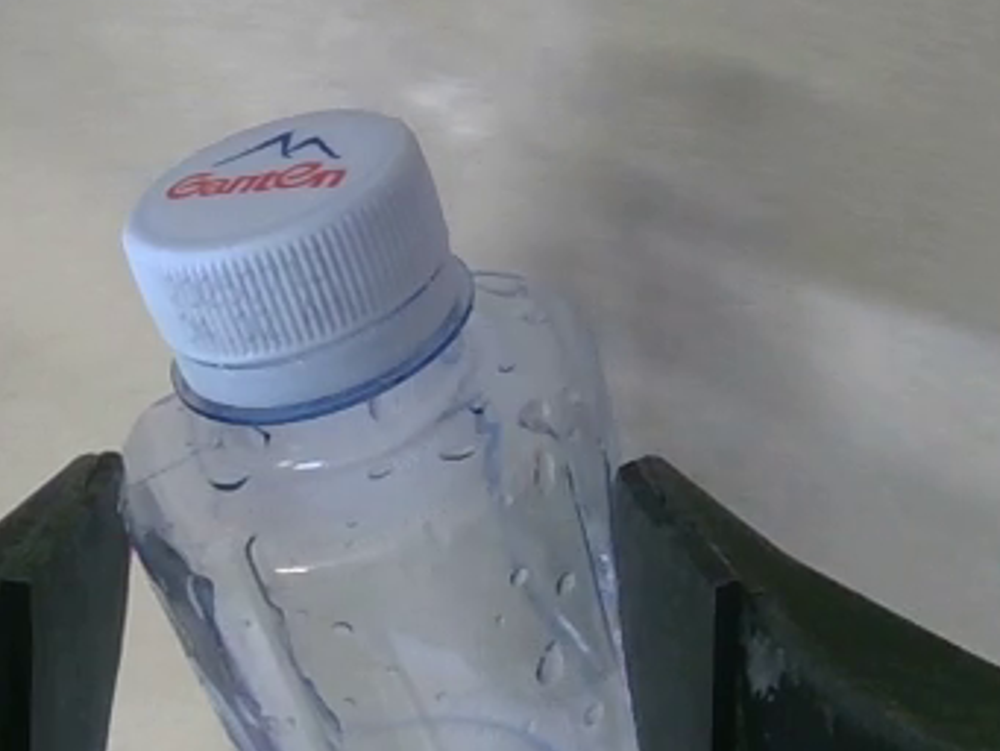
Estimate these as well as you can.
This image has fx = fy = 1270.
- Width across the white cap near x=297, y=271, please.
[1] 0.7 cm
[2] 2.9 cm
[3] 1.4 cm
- 2
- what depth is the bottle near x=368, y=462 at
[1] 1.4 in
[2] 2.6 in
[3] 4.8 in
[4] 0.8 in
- 3
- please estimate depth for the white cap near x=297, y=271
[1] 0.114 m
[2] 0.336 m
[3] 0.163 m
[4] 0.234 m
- 1
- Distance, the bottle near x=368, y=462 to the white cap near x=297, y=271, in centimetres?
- 2.1 cm
